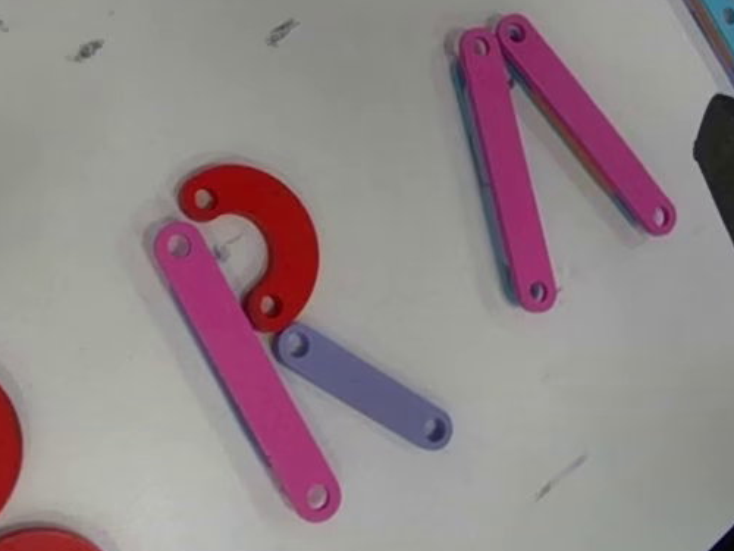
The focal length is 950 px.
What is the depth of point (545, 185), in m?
0.45
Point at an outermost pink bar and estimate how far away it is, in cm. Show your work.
Location: (570, 107)
Edges: (500, 19), (668, 231)
Span in the image = √((668 − 500)² + (231 − 19)²) = 270 px
Physical span ≈ 13.2 cm
Distance from the camera = focal length × physical span / span in the image = 950 × 13.2 / 270 = 46.4 cm
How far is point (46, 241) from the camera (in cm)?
36.5
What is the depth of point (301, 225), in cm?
39.5
